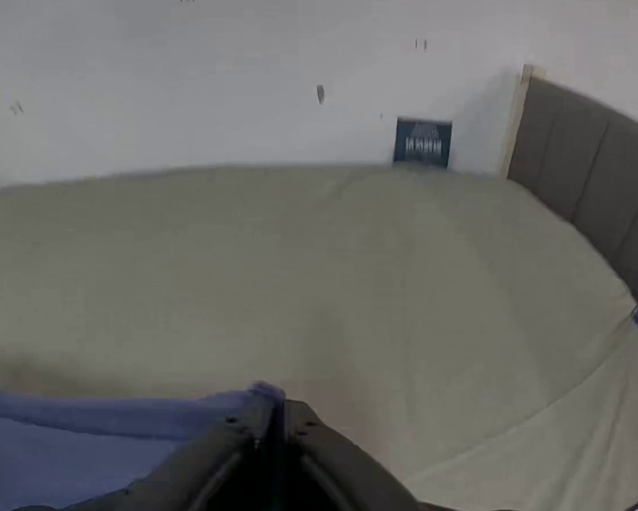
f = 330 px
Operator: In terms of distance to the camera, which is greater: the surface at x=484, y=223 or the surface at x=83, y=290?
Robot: The more distant is the surface at x=484, y=223.
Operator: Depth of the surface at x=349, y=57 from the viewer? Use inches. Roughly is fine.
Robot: That's 30 in.
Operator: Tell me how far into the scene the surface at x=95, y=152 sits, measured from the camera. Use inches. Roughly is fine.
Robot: 32 in.
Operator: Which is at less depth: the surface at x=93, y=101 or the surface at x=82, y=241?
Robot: It's the surface at x=82, y=241.
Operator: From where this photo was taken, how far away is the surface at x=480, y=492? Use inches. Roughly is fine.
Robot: The surface at x=480, y=492 sits about 10 in away.
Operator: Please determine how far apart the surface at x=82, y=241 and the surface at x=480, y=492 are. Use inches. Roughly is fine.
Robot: That's roughly 29 in.
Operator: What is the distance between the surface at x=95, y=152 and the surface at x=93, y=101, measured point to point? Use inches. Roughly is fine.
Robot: Somewhere around 6 in.
